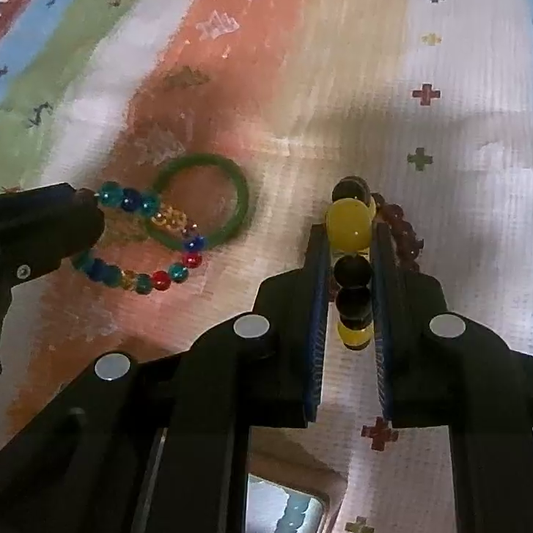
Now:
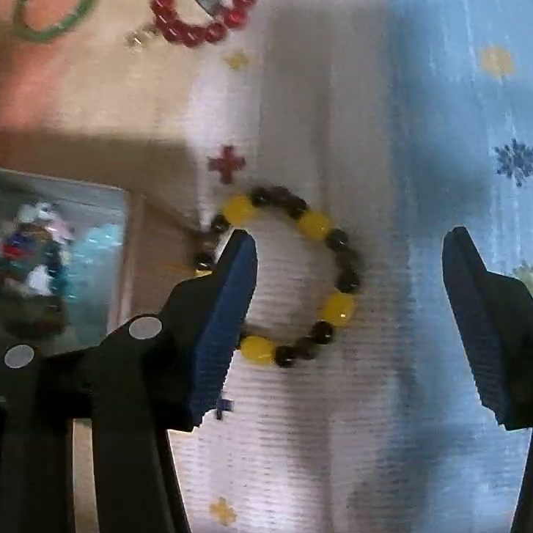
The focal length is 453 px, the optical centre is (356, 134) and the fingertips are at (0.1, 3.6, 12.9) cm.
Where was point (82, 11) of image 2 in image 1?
[227, 230]
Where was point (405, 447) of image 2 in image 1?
out of view
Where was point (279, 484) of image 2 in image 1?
out of view
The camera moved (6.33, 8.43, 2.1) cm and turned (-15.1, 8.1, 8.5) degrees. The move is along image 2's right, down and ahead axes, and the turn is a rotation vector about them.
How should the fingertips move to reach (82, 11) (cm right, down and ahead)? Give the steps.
In image 1: (227, 230)
Lens distortion: too large to triangulate
Depth ≈ 24.8 cm
Right of the camera ≈ -17.9 cm
Down from the camera ≈ -8.0 cm
Offset = (right, down, depth) - fingertips = (-17.9, -8.0, 24.8) - (0.1, 3.6, 12.9) = (-18.0, -11.6, 11.9) cm
Between the fingers? no
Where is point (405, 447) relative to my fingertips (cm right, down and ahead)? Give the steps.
In image 1: out of view, so can't triangulate
Depth ≈ 16.0 cm
Right of the camera ≈ 2.1 cm
Down from the camera ≈ 13.5 cm
Offset = (right, down, depth) - fingertips = (2.1, 13.5, 16.0) - (0.1, 3.6, 12.9) = (2.0, 9.9, 3.1) cm
Between the fingers? no
